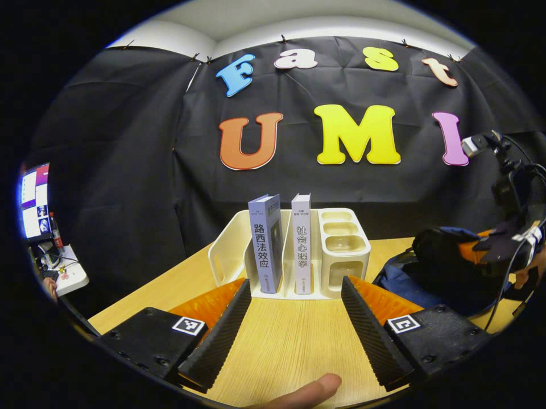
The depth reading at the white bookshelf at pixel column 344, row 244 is thirty-seven centimetres.
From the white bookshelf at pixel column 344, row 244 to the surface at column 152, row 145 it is ninety-four centimetres.
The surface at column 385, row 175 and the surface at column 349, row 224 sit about thirty-six centimetres from each other.
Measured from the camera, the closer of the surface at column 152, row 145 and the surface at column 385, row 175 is the surface at column 385, row 175.
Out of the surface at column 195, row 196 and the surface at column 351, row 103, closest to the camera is the surface at column 351, row 103.
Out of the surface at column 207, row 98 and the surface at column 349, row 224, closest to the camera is the surface at column 349, row 224.
